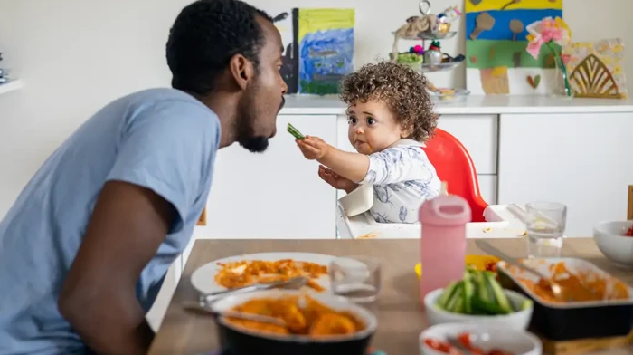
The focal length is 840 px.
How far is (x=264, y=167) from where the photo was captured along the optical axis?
324cm

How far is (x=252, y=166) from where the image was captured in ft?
10.6

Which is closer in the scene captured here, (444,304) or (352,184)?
(444,304)

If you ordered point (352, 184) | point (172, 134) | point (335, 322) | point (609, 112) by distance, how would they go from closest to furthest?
1. point (335, 322)
2. point (172, 134)
3. point (352, 184)
4. point (609, 112)

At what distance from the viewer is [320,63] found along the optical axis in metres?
3.58

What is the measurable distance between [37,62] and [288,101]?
43.8 inches

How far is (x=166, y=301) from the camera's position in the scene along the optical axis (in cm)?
346

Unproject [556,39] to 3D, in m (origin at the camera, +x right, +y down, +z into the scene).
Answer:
(0.99, -0.57, 3.46)

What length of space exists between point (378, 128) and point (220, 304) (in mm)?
1383

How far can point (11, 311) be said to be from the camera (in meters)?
1.34

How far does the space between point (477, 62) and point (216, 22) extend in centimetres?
235

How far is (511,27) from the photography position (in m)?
3.60

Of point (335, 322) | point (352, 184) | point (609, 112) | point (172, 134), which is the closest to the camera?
point (335, 322)

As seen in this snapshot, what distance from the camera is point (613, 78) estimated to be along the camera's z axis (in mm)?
3436

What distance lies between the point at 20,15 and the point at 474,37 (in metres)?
1.94

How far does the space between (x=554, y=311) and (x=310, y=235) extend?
7.26ft

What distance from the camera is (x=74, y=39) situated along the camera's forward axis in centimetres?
359

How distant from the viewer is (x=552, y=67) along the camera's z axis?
3.64m

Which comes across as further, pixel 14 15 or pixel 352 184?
pixel 14 15

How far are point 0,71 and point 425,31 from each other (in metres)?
1.72

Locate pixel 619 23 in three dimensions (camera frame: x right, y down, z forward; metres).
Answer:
(1.31, -0.66, 3.64)

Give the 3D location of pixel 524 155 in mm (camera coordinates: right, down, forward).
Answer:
(798, -85, 3222)

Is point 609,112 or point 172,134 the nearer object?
point 172,134
